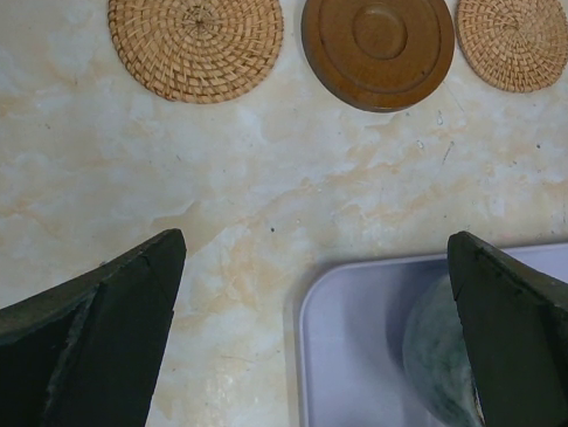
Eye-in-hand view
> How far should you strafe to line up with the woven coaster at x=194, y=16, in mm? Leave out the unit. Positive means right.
-77
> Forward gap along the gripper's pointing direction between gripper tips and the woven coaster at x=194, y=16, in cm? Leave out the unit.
18
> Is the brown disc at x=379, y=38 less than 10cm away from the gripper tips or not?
no
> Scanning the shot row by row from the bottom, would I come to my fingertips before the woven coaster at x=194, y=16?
yes
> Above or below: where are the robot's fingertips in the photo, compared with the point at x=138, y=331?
above
